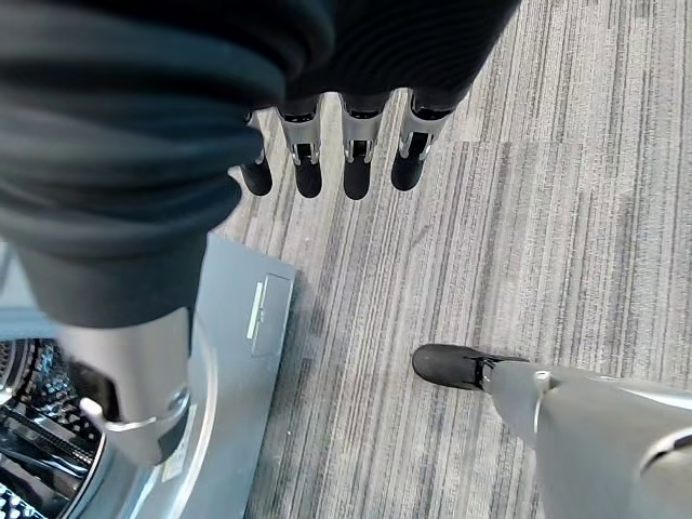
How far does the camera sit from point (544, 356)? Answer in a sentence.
Relative to the camera, point (544, 356) sits at a depth of 0.543 meters.

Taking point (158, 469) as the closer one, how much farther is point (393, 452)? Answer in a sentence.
The additional distance from the camera to point (393, 452), beyond point (158, 469), is 0.184 meters.

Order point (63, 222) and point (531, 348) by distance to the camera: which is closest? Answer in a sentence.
When point (63, 222) and point (531, 348) are compared by distance to the camera, the closer is point (63, 222).

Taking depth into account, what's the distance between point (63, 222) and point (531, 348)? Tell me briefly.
Point (63, 222) and point (531, 348) are 0.632 meters apart.

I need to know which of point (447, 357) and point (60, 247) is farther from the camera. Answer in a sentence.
Between point (447, 357) and point (60, 247), the one lying at greater depth is point (447, 357).

